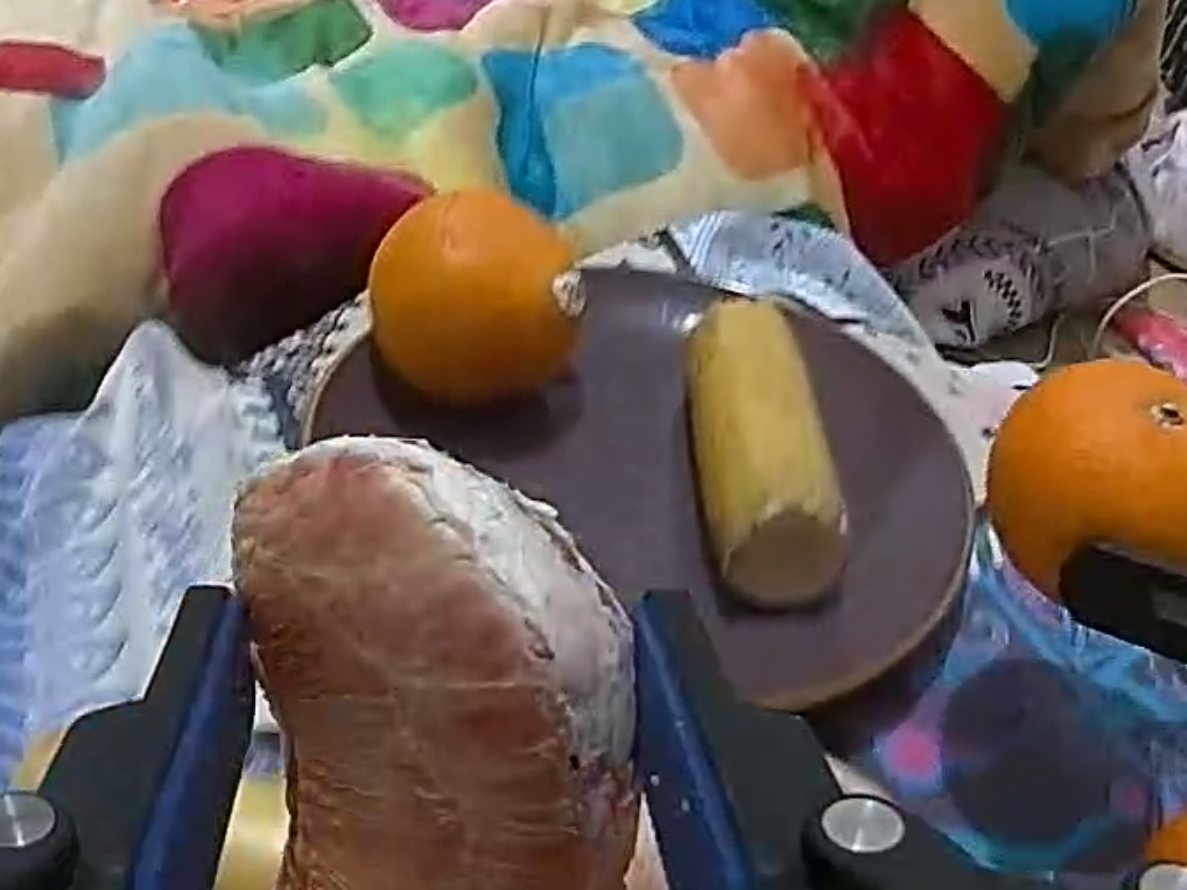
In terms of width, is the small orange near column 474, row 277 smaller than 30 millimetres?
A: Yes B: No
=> B
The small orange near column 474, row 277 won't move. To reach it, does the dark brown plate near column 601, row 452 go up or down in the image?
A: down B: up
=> B
